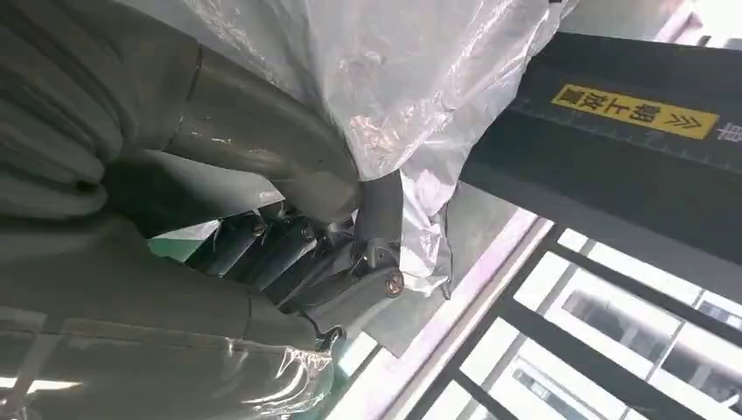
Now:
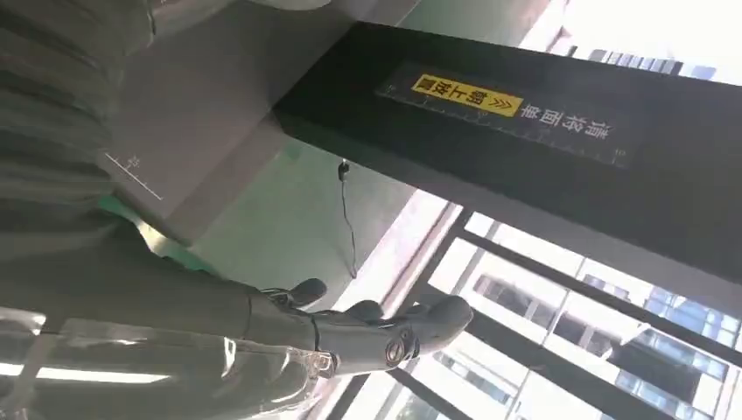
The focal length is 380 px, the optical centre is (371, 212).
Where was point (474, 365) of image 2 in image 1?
[557, 388]
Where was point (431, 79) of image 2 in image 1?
[578, 90]
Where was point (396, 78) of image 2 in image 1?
[531, 89]
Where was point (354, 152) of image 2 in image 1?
[478, 176]
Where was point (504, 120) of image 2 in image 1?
[690, 144]
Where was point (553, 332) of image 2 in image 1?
[661, 366]
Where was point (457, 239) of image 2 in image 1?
[548, 253]
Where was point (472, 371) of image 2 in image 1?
[554, 394]
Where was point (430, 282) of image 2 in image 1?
[516, 297]
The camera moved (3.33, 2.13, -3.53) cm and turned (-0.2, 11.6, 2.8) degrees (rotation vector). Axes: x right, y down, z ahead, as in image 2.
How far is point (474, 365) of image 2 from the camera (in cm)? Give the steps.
In image 1: (557, 388)
Lens distortion: small
With the camera's turn undone = (557, 388) rotated by (0.2, -11.6, -2.8) degrees = (476, 367)
Shift in x = 476 - 474 = 2 px, too small to triangulate
Depth: about 268.1 cm
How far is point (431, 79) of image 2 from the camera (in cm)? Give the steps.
In image 1: (578, 90)
Lens distortion: small
With the camera's turn undone = (578, 90) rotated by (0.2, -11.6, -2.8) degrees = (482, 91)
Shift in x = 482 - 431 = 51 px
Pixels from centre = 482 - 371 = 111 px
Depth = (focal length * move right - pixels from centre * move ahead) / shift = (380 * 3.33 - 111 * (-3.53)) / 51 = (1265.4 - (-391.83)) / 51 = 1657.23 / 51 = 32.5 cm
